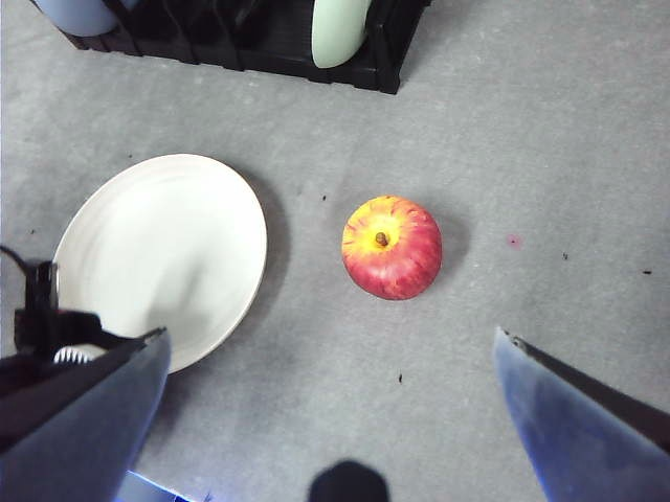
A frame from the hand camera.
Operator: Which one are the fingertips closer to: the apple or the plate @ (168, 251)? Answer in a sentence.
Robot: Go with the apple.
Operator: How far ahead of your fingertips is the rack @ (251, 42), counting only the way the gripper faces? In cm, please. Tell me briefly.
Robot: Still 40.0 cm.
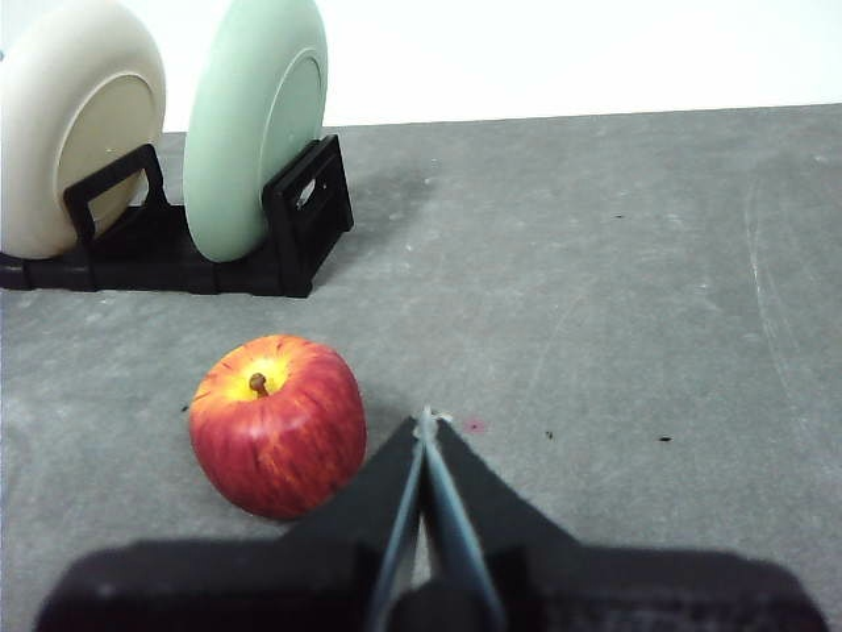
Operator: Which one are the fingertips closer to: the yellow plate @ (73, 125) or the apple? Answer in a sentence.
Robot: Go with the apple.
